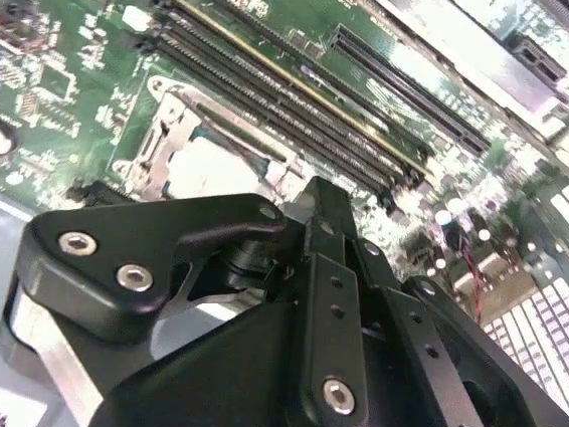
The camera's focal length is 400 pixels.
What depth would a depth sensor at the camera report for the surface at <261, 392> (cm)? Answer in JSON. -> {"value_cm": 6.7}
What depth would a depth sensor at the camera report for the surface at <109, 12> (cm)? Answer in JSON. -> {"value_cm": 18.3}
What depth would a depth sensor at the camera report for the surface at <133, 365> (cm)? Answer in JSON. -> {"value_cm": 7.0}
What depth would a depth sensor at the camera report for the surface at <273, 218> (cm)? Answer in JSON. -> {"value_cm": 11.6}
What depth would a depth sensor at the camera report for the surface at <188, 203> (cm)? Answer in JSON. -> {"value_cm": 10.2}
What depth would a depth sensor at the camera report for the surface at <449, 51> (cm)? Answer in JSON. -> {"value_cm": 11.0}
